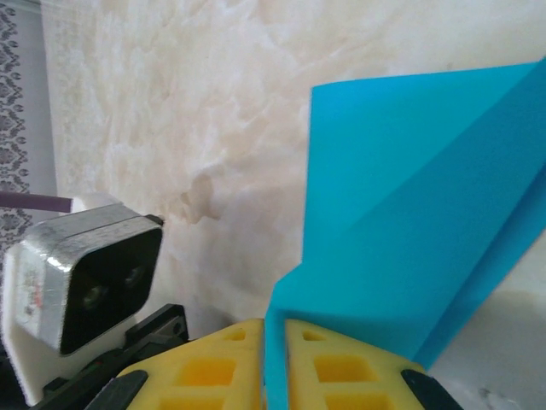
The estimated depth of the spot at pixel 385,180 from the camera is ten centimetres.
Weighing the spot at pixel 519,322 against the spot at pixel 202,183 for camera distance, the nearer is the spot at pixel 519,322.
The spot at pixel 517,289 and the spot at pixel 243,135 differ in depth, and the closer of them is the spot at pixel 517,289.
Along the camera's viewing axis, the spot at pixel 511,281 is eight centimetres out.
